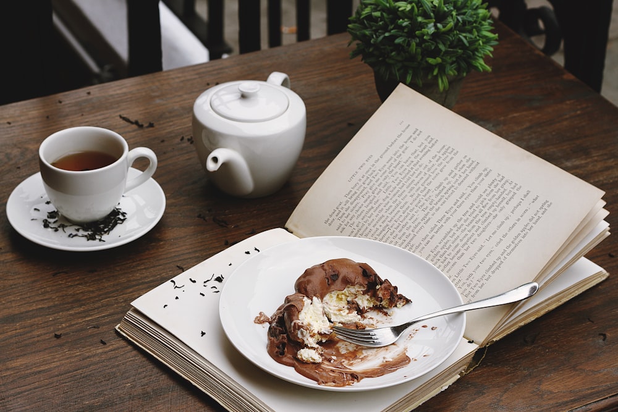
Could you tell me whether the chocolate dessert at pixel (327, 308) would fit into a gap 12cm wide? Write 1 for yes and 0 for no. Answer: 1
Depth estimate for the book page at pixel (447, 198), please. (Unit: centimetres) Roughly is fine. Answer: 87cm.
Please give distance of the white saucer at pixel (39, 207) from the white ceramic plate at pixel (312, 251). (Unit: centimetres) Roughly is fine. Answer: 25cm.
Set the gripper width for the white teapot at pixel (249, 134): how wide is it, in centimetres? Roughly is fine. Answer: 11cm.
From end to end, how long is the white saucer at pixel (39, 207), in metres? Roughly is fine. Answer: 0.13m.
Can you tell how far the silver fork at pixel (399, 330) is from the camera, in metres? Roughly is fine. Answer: 0.76m.
